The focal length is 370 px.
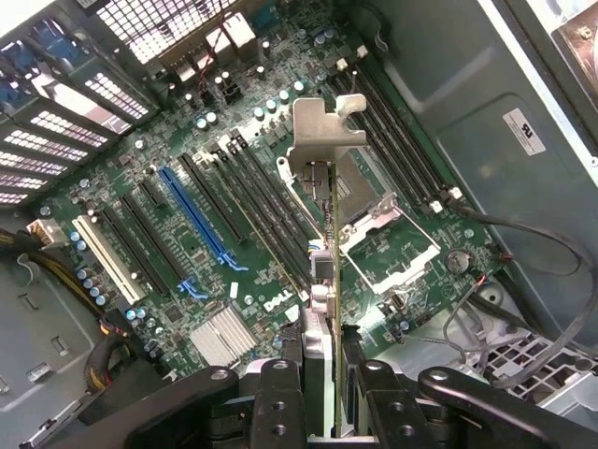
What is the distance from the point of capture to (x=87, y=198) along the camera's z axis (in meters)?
0.317

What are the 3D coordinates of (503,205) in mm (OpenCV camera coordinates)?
(161, -19, 286)

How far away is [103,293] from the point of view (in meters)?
0.317

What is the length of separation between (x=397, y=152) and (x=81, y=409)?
0.298 m

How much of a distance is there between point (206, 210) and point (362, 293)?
0.154 m

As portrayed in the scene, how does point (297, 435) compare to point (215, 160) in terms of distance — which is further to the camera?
point (215, 160)

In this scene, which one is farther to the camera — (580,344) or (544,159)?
(580,344)

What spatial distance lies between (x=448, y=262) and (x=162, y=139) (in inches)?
10.76

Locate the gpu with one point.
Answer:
(322,282)

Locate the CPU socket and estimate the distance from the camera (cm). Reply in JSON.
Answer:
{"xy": [388, 238], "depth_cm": 32.6}

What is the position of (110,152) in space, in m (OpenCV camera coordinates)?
(-0.162, -0.066, 0.317)

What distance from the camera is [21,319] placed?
24.7cm

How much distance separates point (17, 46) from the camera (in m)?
0.186

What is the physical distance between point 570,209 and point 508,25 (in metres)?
0.114

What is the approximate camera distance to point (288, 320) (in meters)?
0.326

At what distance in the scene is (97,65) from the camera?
0.706ft

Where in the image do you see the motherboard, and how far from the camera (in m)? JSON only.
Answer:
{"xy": [178, 271], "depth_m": 0.318}

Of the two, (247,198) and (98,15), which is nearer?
(98,15)

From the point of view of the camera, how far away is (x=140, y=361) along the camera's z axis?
0.292 meters

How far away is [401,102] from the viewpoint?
0.323 meters
